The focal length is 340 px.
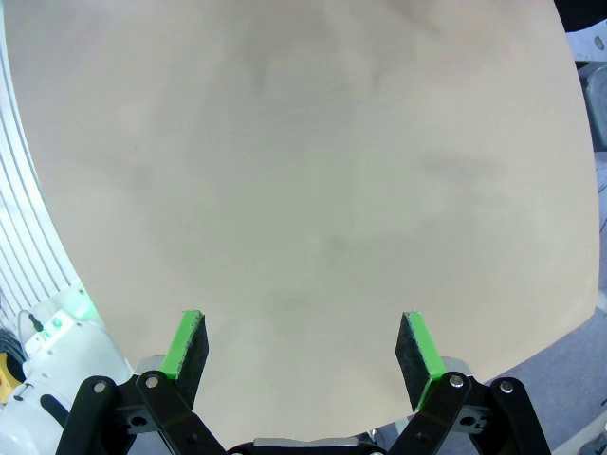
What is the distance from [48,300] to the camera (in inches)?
17.34

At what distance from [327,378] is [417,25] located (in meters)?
0.37

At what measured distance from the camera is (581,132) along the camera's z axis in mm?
295

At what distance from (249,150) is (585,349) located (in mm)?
2284

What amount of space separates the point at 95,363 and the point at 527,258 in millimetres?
573

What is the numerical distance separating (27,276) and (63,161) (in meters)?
0.32

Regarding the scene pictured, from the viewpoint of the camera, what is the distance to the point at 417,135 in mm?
289

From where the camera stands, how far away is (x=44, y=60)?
23.9 centimetres

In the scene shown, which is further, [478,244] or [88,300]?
[88,300]

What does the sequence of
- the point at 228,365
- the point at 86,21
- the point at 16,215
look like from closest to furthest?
the point at 86,21 < the point at 228,365 < the point at 16,215

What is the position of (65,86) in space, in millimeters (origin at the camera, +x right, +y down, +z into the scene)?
(-231, -145, 251)

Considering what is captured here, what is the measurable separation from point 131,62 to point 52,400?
15.17 inches

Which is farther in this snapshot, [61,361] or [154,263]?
[61,361]

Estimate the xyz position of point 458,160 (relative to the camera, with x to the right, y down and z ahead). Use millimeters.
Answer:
(146, -72, 298)

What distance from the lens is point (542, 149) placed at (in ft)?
0.98

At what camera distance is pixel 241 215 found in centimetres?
29.9

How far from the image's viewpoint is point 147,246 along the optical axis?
0.987 ft

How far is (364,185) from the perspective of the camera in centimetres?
29.9

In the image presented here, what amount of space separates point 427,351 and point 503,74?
0.31 metres

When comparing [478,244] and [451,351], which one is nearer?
[478,244]

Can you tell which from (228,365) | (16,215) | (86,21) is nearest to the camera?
(86,21)

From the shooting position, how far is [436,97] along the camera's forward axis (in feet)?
0.92

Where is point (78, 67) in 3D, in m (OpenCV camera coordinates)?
(-0.216, -0.161, 0.248)
